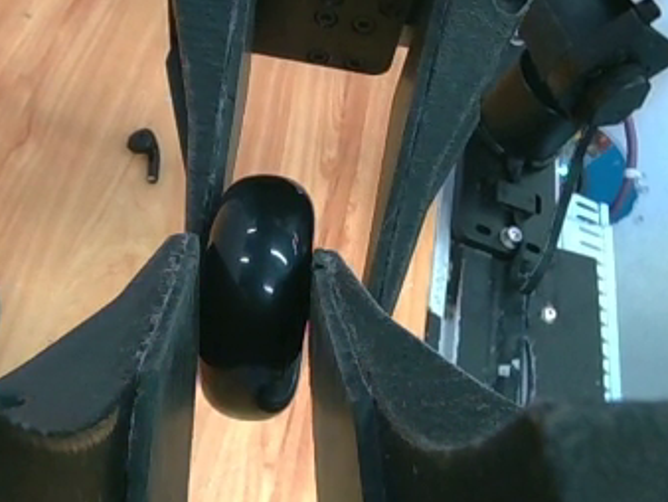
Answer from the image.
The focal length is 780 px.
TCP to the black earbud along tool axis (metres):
0.21
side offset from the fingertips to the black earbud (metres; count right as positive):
-0.07
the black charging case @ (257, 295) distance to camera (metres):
0.13
